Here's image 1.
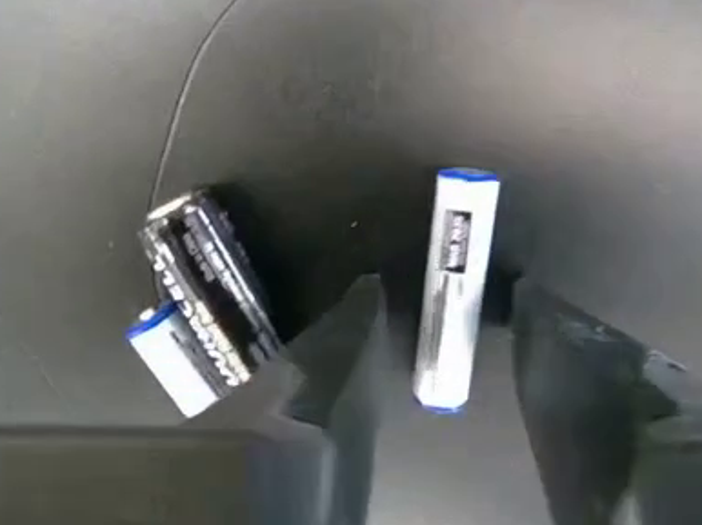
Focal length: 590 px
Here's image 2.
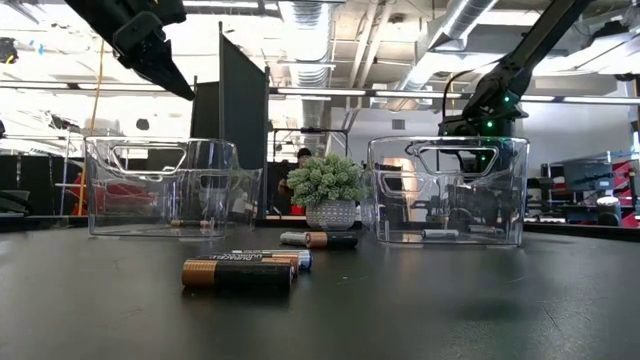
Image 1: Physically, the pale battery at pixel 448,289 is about 0.04 m in length.
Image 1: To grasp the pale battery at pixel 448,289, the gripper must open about 0.01 m.
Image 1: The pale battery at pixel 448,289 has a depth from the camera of 0.10 m.
